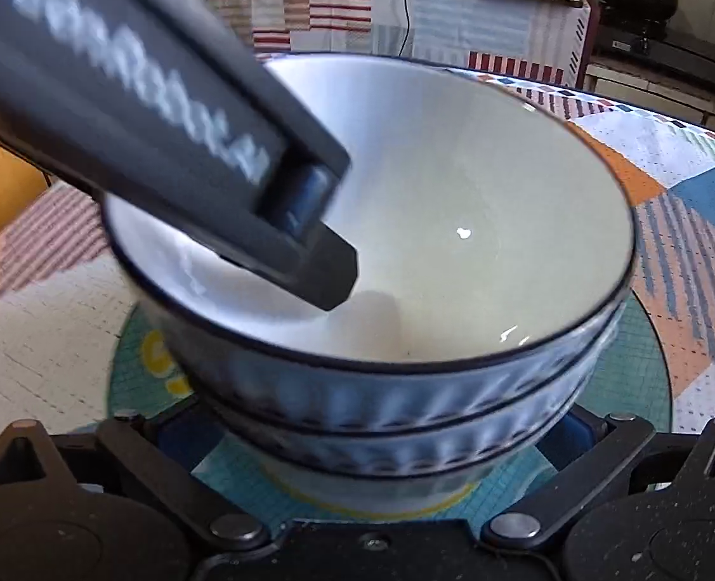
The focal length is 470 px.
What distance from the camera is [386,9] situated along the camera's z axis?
1094mm

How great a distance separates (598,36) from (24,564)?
1369mm

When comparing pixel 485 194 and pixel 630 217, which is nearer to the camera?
pixel 630 217

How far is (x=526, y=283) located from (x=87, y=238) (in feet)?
0.943

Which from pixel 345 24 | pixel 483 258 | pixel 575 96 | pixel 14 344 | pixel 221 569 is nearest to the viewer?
pixel 221 569

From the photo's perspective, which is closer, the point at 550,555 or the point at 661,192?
the point at 550,555

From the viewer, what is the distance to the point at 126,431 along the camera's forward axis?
8.0 cm

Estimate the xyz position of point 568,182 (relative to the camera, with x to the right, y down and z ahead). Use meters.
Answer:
(0.053, -0.027, 0.107)

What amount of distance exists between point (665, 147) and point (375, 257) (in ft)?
1.307

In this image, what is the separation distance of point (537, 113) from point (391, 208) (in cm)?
5.2

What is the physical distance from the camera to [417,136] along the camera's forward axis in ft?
0.441

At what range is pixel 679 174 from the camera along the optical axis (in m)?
0.337

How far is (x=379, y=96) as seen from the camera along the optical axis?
13.3 centimetres

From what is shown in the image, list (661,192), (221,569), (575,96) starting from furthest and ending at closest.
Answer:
(575,96) > (661,192) > (221,569)

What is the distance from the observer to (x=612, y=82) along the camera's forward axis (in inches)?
39.71

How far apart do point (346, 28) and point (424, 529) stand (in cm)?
134.8

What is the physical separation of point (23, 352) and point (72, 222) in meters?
0.122

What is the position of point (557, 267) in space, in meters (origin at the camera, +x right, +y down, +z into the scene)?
(0.048, -0.005, 0.105)

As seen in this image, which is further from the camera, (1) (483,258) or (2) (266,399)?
(1) (483,258)

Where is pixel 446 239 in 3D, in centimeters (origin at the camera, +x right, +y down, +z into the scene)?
(2.6, -1.5, 13.3)

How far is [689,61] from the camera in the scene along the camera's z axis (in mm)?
915

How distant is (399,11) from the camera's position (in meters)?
1.086

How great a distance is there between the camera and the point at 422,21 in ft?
3.551
